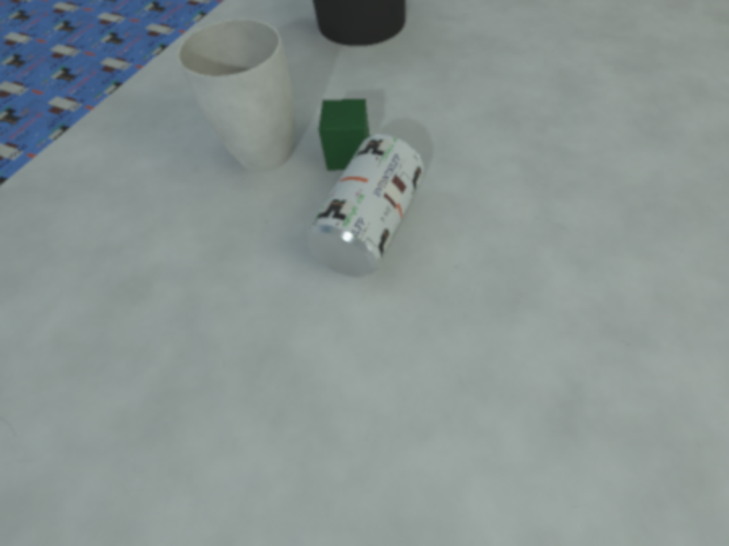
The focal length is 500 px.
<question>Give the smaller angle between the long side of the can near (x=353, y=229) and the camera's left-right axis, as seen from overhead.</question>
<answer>Roughly 66 degrees.</answer>
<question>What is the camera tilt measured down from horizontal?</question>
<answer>Roughly 56 degrees.</answer>
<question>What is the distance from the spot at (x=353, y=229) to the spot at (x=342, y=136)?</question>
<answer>Roughly 13cm.</answer>
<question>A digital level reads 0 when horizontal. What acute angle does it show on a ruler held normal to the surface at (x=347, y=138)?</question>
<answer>Roughly 0 degrees.</answer>
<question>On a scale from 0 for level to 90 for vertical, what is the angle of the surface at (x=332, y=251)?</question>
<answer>Roughly 90 degrees.</answer>
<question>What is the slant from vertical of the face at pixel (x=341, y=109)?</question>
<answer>Roughly 90 degrees.</answer>
